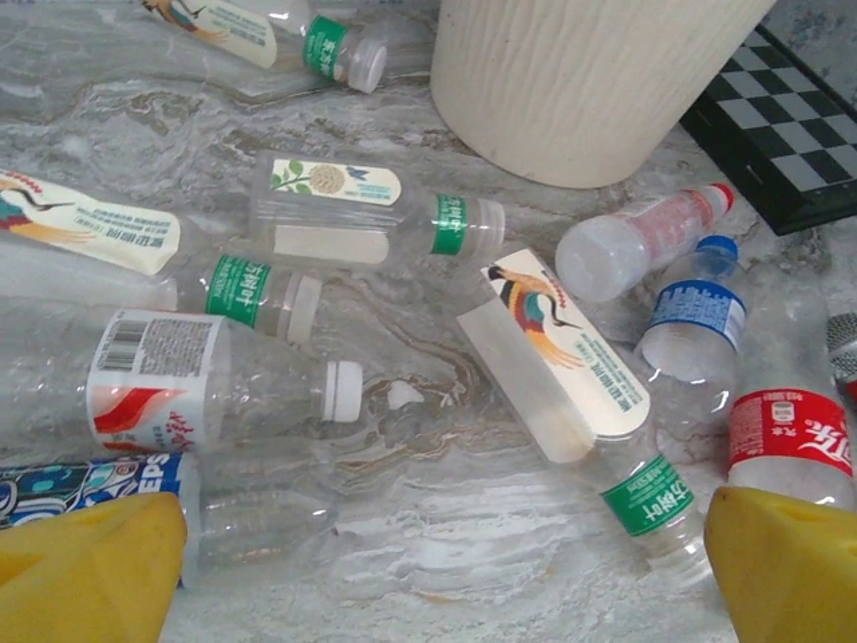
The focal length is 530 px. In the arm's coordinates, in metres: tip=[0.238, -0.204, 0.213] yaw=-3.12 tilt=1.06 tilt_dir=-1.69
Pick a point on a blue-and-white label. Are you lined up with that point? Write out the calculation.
Blue-and-white label: pixel (698, 302)
Where the gripper would land if lowered straight down: (347, 616)
Error right in the picture ≈ 0.200 m
Error up in the picture ≈ 0.175 m
Picture right, in the arm's axes = (cos(yaw), sin(yaw)) = (cos(-3.12), sin(-3.12)) = (-1.000, -0.022)
Picture up, in the arm's axes = (-sin(yaw), cos(yaw)) = (0.022, -1.000)
Move = error right * picture right + error up * picture up = 0.200 * (-1.000, -0.022) + 0.175 * (0.022, -1.000) = (-0.196, -0.179) m
New position = tip + move = (0.238, -0.204) + (-0.196, -0.179) = (0.042, -0.383) m
Length of the move = sqrt((-0.196)^2 + (-0.179)^2) = 0.265 m
Lined up (within 0.02 m)? 0.265 >= 0.02, so no
